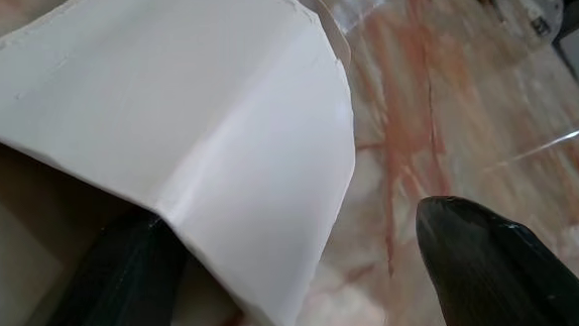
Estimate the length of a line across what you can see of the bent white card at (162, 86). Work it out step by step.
True size ≈ 10.0 cm
Edges: (52, 11), (340, 207)
Apparent size = √((340 - 52)² + (207 - 11)²) = 348 px
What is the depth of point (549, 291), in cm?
6.1
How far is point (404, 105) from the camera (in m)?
0.231
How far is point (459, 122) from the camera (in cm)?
27.1
